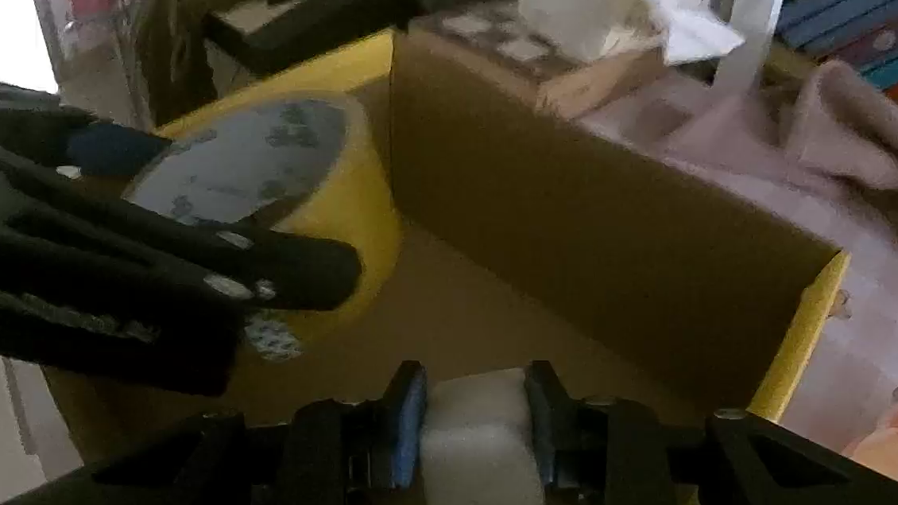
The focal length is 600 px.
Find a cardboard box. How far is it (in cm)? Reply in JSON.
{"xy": [484, 40], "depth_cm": 45.4}
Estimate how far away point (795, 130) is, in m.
0.375
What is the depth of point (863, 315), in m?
0.320
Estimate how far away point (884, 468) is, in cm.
18.5
